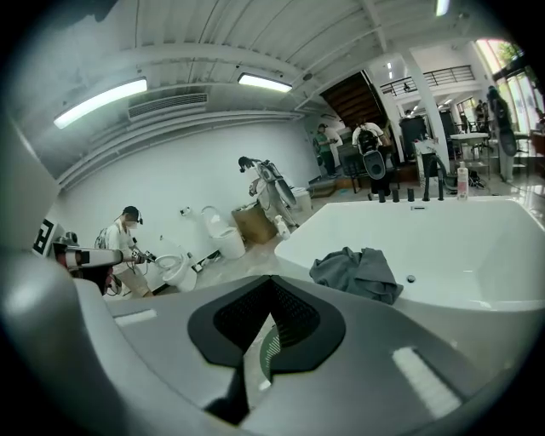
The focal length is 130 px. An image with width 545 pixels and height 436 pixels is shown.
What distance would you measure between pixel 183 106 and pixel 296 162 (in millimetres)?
3179

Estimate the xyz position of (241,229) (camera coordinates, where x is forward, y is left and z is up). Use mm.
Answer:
(2561, 646, -332)

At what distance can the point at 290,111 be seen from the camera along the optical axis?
312.1 centimetres

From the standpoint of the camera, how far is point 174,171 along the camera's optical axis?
1930mm

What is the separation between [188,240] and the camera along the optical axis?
2.06 meters

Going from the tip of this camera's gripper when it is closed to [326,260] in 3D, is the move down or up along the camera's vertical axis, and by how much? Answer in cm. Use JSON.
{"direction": "down", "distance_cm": 12.8}

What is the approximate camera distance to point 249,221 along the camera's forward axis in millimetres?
2132

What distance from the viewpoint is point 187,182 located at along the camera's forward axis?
207.4cm

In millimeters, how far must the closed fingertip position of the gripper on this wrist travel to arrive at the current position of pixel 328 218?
955

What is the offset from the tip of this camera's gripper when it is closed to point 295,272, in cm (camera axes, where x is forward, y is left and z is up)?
(53.6, -12.7, -26.4)

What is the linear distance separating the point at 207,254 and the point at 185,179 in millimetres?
1457

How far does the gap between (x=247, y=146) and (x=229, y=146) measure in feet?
1.46

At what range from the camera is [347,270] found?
1.163 ft

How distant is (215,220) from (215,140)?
167.5cm

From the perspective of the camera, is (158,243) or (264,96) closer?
(158,243)

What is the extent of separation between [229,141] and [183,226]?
6.550 feet

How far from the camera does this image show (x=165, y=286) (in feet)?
5.68

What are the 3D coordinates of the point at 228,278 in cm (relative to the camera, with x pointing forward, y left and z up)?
(157.2, 59.8, -87.0)

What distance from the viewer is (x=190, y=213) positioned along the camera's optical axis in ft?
6.88

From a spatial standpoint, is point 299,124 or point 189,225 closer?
point 189,225

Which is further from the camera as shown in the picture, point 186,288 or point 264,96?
point 264,96

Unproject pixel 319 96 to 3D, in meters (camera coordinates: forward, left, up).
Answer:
(2.682, -1.261, 3.165)

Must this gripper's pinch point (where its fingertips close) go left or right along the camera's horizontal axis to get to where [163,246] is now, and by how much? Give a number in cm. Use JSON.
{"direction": "left", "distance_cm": 175.4}

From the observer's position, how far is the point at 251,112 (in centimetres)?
238.5

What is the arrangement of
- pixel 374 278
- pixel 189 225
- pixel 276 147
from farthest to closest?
pixel 276 147 → pixel 189 225 → pixel 374 278

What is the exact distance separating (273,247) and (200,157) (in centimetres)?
215.1

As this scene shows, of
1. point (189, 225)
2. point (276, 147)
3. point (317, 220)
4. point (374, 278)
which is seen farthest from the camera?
point (276, 147)
